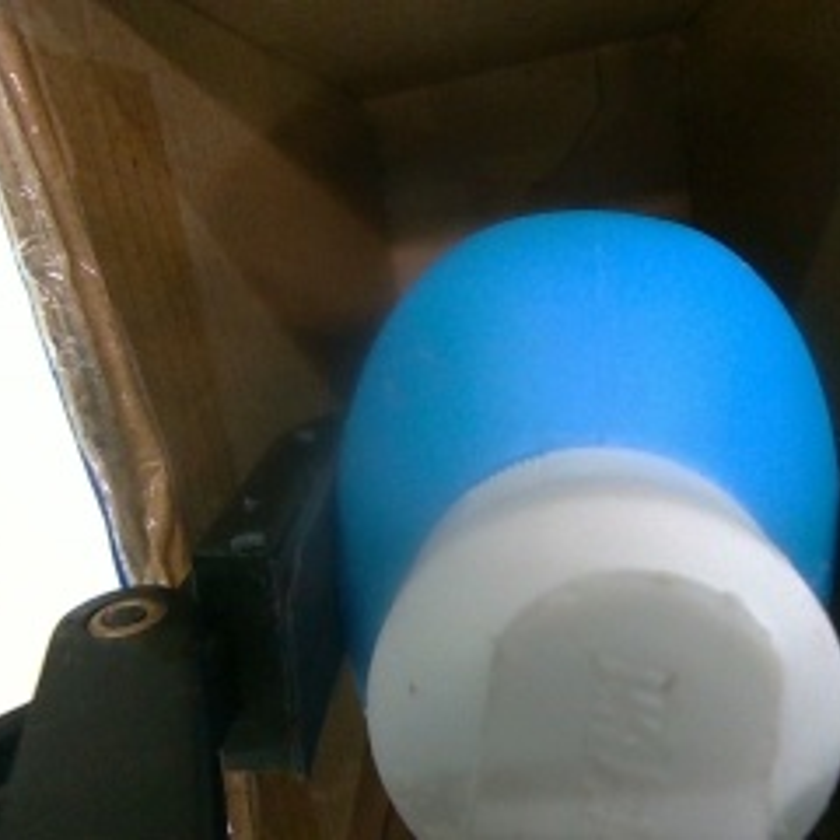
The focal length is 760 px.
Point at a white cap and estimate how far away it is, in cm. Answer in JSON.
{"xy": [610, 687], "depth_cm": 5.4}
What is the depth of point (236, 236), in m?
0.111
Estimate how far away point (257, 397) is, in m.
0.092
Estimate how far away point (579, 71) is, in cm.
20.8
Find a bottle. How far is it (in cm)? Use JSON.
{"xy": [642, 719], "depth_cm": 5.4}
